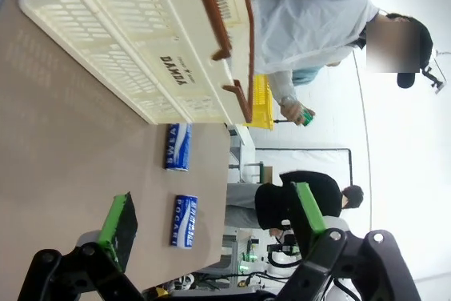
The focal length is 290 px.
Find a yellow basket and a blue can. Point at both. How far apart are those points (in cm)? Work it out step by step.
Yellow basket: at (263, 98), depth ≈ 149.0 cm
Blue can: at (185, 208), depth ≈ 68.6 cm
Offset in the image plane ≈ 49.7 cm
Depth offset = 149.0 - 68.6 = 80.4 cm
Total distance = sqrt(offset in the image plane^2 + depth offset^2) = sqrt(49.7^2 + 80.4^2) = 94.5 cm
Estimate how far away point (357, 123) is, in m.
4.227
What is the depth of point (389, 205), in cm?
358.2
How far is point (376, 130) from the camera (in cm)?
406.0
